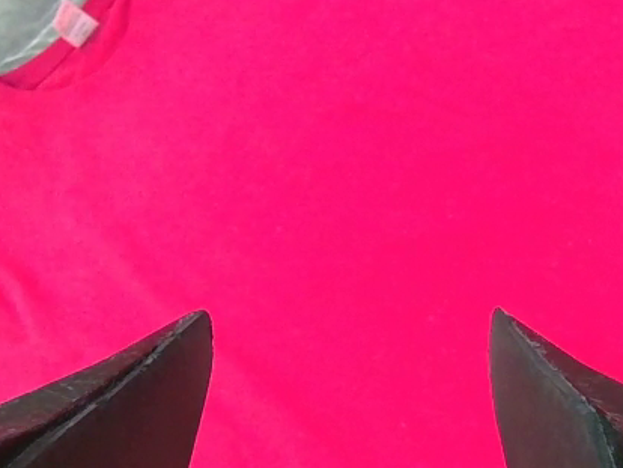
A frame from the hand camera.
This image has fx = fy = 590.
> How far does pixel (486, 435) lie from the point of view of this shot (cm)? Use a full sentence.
From where the picture was taken, pixel (486, 435) is about 28.6 centimeters away.
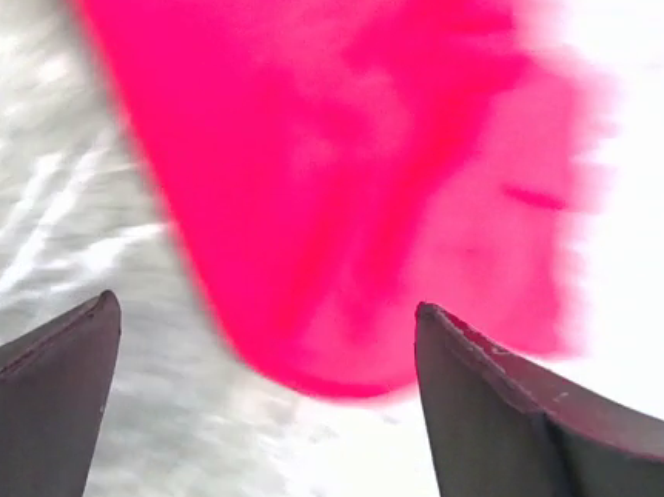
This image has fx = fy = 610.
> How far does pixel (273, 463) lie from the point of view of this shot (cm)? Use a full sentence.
From where the picture was taken, pixel (273, 463) is about 32.8 centimeters away.
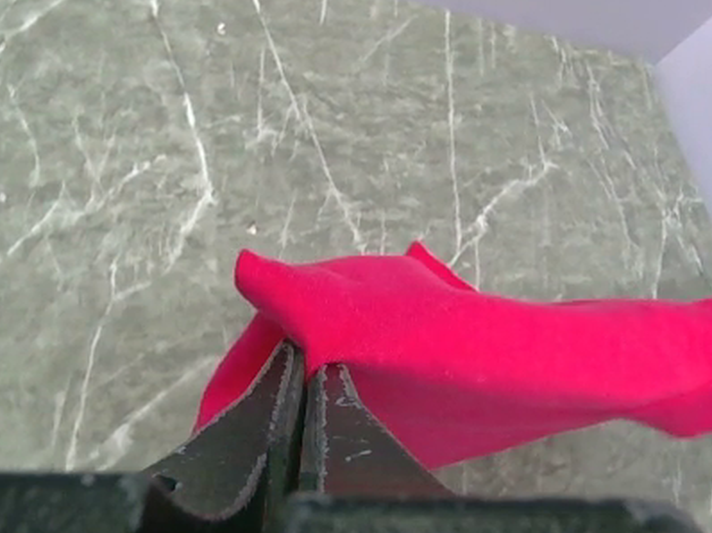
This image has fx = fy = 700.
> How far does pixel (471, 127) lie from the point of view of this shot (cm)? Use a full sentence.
From where the picture was taken, pixel (471, 127) is about 71.5 centimeters away.
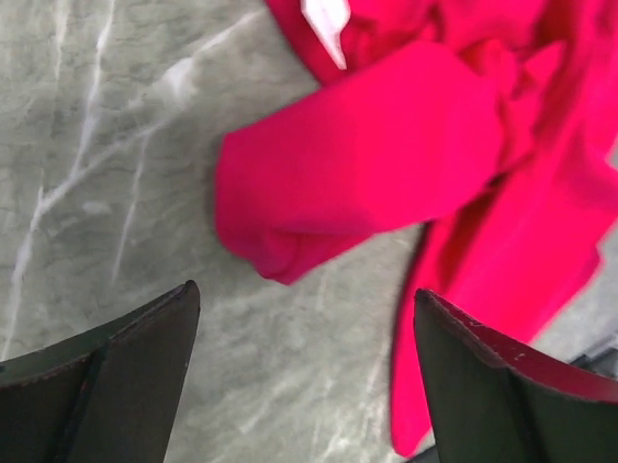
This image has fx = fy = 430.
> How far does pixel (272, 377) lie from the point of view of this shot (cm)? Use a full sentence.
From where the picture was taken, pixel (272, 377) is about 22.6 centimeters away.
